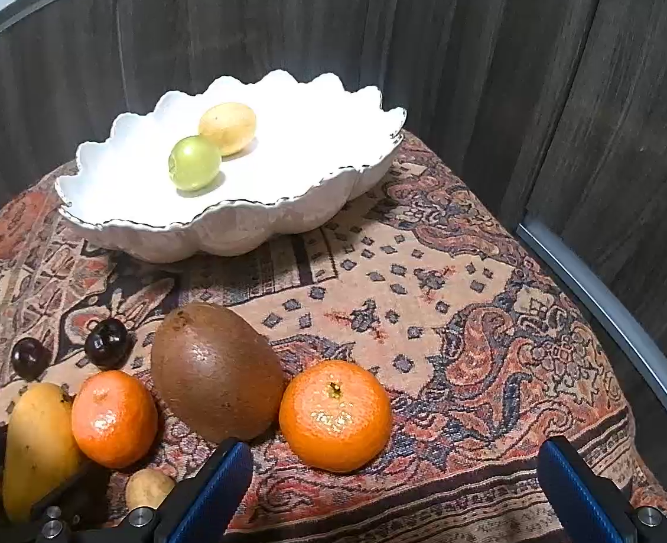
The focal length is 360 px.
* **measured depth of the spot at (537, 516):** 117 mm
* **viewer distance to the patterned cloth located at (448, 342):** 191 mm
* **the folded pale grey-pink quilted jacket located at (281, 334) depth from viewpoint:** no folded pale grey-pink quilted jacket visible
